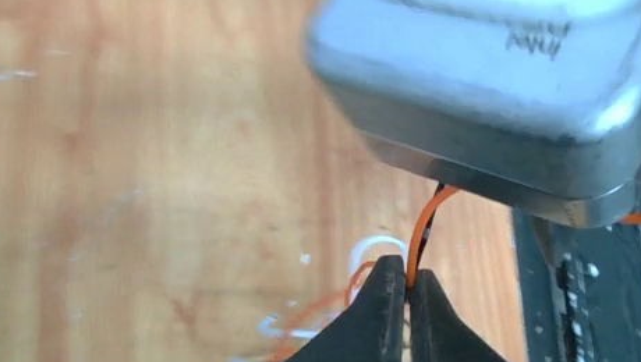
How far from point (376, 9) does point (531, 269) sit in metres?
0.352

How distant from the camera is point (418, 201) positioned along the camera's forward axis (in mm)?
374

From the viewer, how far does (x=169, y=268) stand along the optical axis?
0.337m

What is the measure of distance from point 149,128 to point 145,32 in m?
0.058

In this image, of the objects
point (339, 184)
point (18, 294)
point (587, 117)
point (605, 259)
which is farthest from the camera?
point (605, 259)

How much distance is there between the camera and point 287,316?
342 mm

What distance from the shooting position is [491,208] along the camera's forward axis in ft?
1.257

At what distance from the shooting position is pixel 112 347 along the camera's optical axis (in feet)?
1.055

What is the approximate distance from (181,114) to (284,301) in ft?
0.398

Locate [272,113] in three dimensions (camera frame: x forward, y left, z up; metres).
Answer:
(0.370, 0.027, 0.040)

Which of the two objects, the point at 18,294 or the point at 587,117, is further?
the point at 18,294

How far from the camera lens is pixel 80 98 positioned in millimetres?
350

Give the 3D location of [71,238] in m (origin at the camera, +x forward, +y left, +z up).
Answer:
(0.331, 0.126, -0.030)

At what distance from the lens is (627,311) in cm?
38.4

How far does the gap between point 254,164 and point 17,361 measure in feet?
0.503

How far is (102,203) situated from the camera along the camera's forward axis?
33.8cm

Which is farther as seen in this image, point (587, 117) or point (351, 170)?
point (351, 170)
